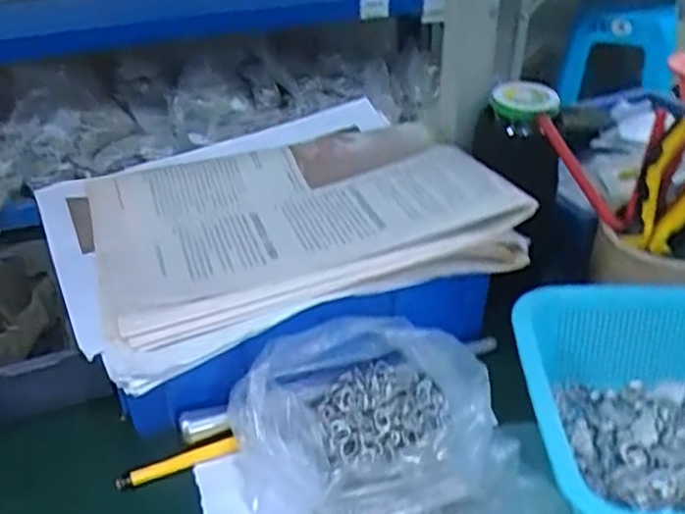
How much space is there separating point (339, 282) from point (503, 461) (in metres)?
0.15

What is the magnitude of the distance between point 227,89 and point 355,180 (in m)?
2.21

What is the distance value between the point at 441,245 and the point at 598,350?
141 mm

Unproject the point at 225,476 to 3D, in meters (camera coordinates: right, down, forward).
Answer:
(-0.076, 0.142, 0.465)

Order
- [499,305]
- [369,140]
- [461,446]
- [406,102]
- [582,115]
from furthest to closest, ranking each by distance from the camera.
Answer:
1. [406,102]
2. [582,115]
3. [369,140]
4. [499,305]
5. [461,446]

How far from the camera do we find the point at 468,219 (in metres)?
0.47

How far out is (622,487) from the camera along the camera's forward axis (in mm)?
444

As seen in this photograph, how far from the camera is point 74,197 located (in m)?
0.62

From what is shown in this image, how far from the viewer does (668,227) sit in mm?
500

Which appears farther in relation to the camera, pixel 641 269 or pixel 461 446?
pixel 641 269

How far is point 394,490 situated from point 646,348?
0.719 feet

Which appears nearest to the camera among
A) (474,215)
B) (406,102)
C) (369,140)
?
(474,215)

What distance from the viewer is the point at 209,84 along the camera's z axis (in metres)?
2.81

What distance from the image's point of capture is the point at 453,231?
47.2 centimetres

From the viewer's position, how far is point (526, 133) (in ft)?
1.77

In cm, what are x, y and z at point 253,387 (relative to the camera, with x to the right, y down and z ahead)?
(-5.5, 8.1, 44.4)

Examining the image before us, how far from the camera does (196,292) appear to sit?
0.45m

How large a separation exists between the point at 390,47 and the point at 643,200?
69.17 inches

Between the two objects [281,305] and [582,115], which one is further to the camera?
[582,115]

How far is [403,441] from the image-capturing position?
0.45 m

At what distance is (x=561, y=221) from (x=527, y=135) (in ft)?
0.26

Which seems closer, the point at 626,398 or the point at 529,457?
the point at 529,457

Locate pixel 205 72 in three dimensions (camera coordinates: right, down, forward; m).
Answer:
(-0.514, -0.694, 2.704)
